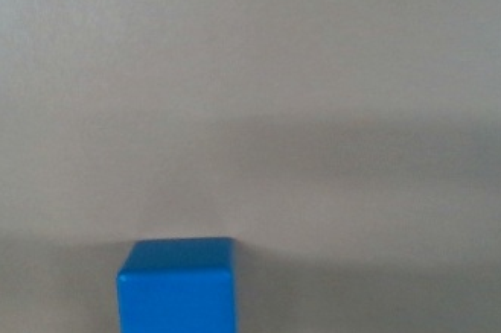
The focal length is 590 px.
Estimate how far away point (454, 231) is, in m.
0.292
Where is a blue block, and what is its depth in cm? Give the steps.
Pixel: (178, 312)
Endpoints: (120, 309), (235, 305)
Size in pixels = √((235 - 120)² + (309 - 305)²) = 115 px
True size ≈ 5.0 cm
Distance = focal length · true size / size in pixels = 590 · 5.0 / 115 = 25.7 cm
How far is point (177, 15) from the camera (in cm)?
28.4
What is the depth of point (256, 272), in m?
0.301
